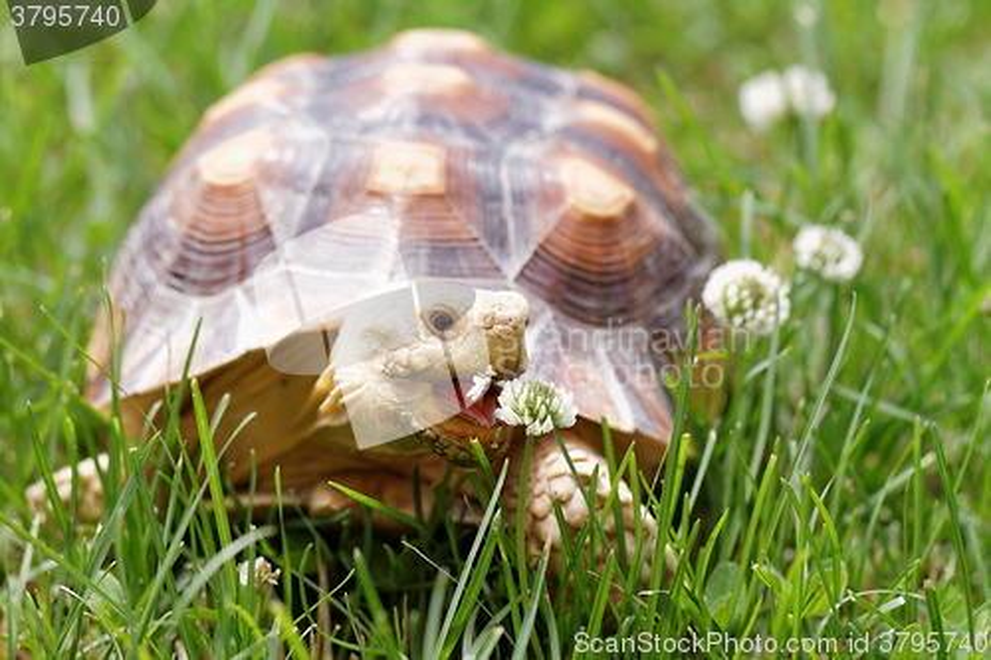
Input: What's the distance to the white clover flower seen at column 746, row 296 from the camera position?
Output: approx. 27.9cm
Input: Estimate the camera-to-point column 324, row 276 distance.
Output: approx. 27.6cm
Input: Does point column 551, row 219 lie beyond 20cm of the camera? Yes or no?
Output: yes
